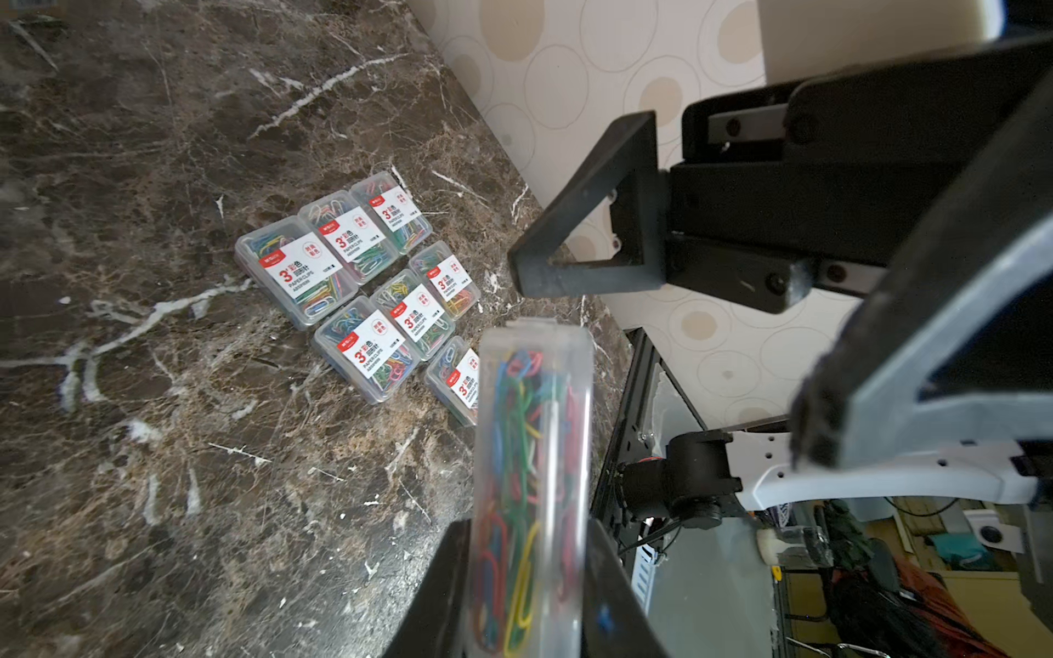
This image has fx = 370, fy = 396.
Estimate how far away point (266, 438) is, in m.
0.240
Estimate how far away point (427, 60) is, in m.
0.514
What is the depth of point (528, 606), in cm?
6.2
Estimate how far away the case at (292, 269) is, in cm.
26.1
